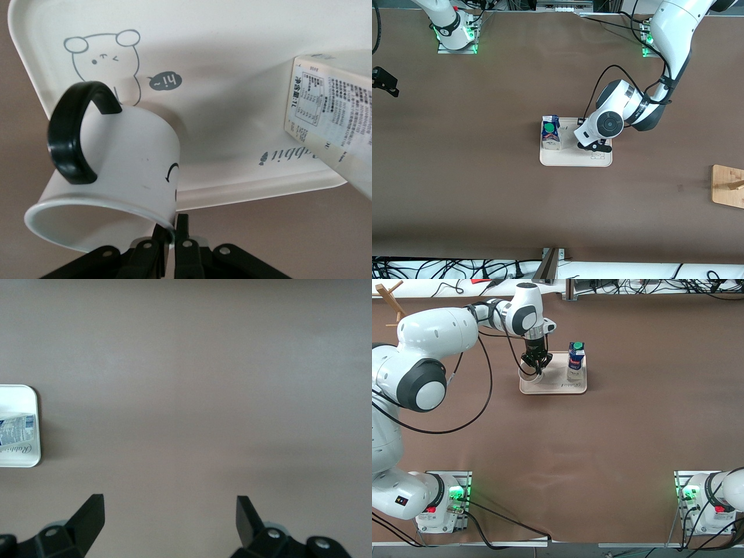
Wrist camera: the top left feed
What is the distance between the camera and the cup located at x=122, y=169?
roughly 12.1cm
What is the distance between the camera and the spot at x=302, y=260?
roughly 33.2cm
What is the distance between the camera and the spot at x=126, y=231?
roughly 17.3cm
